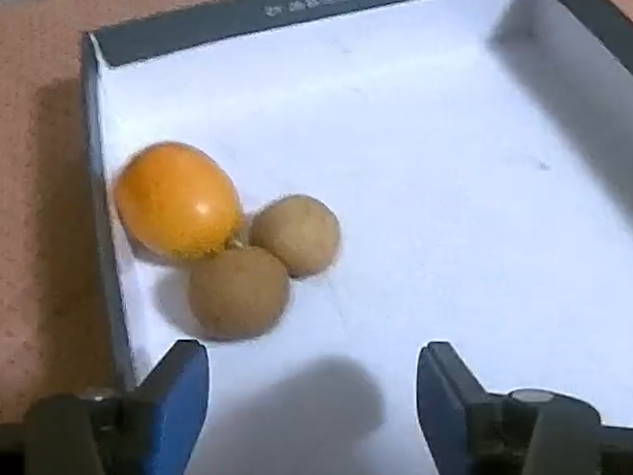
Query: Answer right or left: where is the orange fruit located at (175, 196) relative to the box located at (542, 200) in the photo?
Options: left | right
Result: left
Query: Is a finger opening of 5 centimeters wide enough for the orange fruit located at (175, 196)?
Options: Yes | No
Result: Yes
